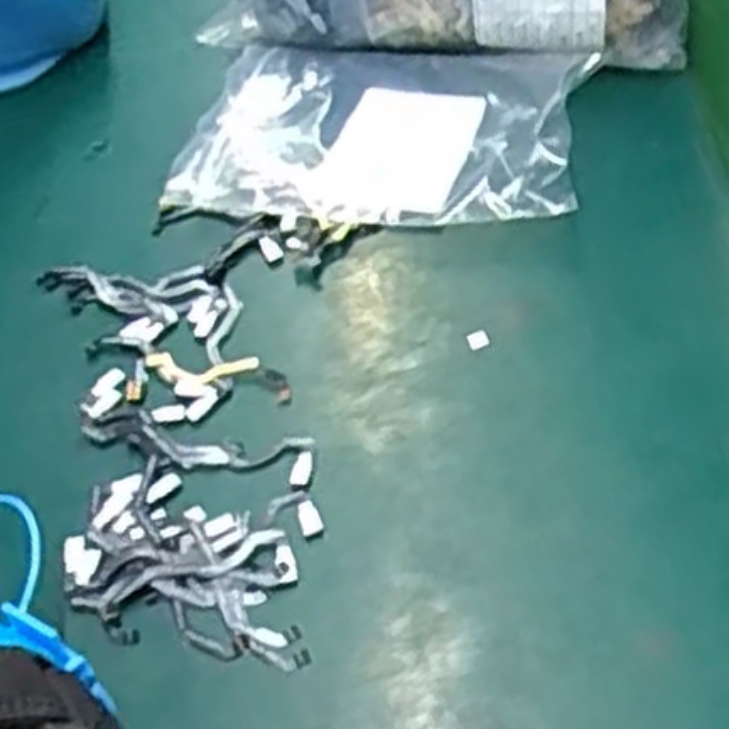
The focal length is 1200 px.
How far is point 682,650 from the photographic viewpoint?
1.041ft

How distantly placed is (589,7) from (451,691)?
0.832ft

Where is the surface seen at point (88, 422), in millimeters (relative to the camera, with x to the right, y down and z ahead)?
(-86, 18, 387)

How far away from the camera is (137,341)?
15.88 inches

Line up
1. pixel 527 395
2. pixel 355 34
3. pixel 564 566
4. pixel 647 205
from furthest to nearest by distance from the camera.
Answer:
1. pixel 355 34
2. pixel 647 205
3. pixel 527 395
4. pixel 564 566

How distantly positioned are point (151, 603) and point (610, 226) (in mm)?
193

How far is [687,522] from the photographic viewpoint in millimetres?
340

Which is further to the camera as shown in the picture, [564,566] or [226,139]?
[226,139]

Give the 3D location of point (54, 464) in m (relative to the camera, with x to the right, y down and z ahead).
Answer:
(-0.095, 0.031, 0.380)

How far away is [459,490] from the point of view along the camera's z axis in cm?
35.4

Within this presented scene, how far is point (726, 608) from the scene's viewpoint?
1.058 feet

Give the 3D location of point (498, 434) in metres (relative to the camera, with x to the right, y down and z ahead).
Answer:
(0.041, 0.021, 0.364)

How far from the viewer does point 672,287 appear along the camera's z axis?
385 millimetres

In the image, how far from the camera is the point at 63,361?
0.403 metres

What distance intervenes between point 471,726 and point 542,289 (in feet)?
0.487

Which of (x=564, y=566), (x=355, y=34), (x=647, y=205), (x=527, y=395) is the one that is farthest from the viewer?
(x=355, y=34)

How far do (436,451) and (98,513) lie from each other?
10.1cm

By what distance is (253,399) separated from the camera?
38.5 centimetres

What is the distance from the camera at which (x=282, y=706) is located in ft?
1.057

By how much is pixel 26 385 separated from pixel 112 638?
10.0 cm

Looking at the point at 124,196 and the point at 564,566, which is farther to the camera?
the point at 124,196

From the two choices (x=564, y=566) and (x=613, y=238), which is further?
(x=613, y=238)

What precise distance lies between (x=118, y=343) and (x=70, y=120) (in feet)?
0.425
